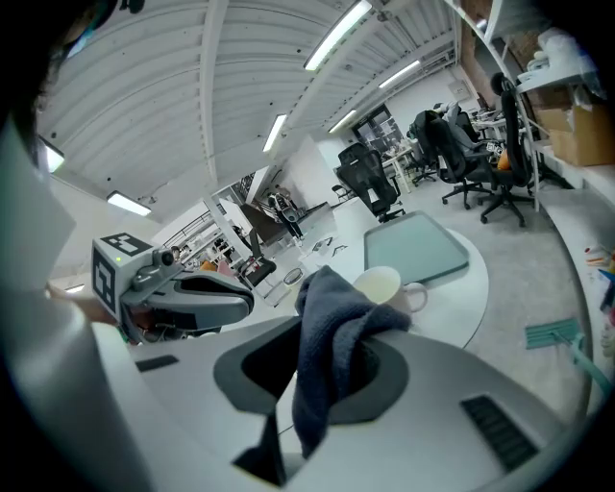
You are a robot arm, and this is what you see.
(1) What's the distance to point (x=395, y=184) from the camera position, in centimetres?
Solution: 157.9 centimetres
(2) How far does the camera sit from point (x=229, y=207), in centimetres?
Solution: 533.2 centimetres
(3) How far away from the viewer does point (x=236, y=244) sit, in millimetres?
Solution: 3542 millimetres
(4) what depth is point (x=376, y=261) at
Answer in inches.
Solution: 15.5 inches
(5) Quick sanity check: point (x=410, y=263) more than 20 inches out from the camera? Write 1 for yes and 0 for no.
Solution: 0
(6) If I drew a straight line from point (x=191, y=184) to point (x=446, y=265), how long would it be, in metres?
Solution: 4.318 metres
